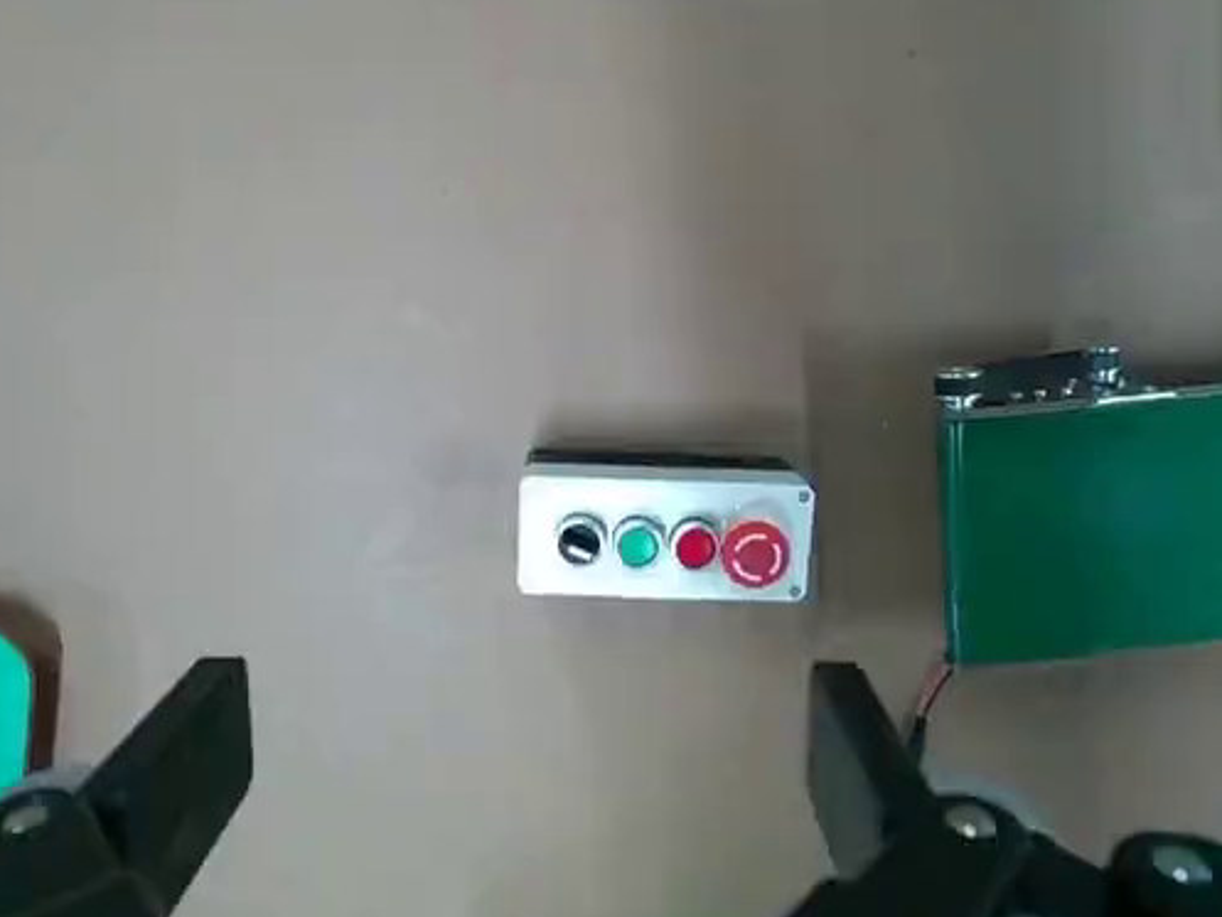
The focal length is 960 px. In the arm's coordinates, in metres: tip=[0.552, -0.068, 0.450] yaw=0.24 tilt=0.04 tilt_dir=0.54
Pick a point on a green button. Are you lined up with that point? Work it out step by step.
Green button: pixel (640, 544)
Spot straight below the gripper: (561, 364)
Gap right in the picture ~ 0.045 m
Gap up in the picture ~ -0.094 m
Picture right, in the arm's axes = (cos(yaw), sin(yaw)) = (cos(0.24), sin(0.24)) = (0.971, 0.238)
Picture up, in the arm's axes = (-sin(yaw), cos(yaw)) = (-0.238, 0.971)
Move = gap right * picture right + gap up * picture up = 0.045 * (0.971, 0.238) + (-0.094) * (-0.238, 0.971) = (0.066, -0.081) m
New position = tip + move = (0.552, -0.068) + (0.066, -0.081) = (0.618, -0.149) m
Length of the move = sqrt(0.066**2 + (-0.081)**2) = 0.104 m
Lined up (within 0.02 m)? 0.104 >= 0.02, so no
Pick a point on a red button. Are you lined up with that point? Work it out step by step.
Red button: pixel (756, 556)
Spot straight below the gripper: (561, 364)
Gap right in the picture ~ 0.109 m
Gap up in the picture ~ -0.098 m
Picture right, in the arm's axes = (cos(yaw), sin(yaw)) = (cos(0.24), sin(0.24)) = (0.971, 0.238)
Picture up, in the arm's axes = (-sin(yaw), cos(yaw)) = (-0.238, 0.971)
Move = gap right * picture right + gap up * picture up = 0.109 * (0.971, 0.238) + (-0.098) * (-0.238, 0.971) = (0.129, -0.069) m
New position = tip + move = (0.552, -0.068) + (0.129, -0.069) = (0.681, -0.137) m
Length of the move = sqrt(0.129**2 + (-0.069)**2) = 0.146 m
Lined up (within 0.02 m)? 0.146 >= 0.02, so no
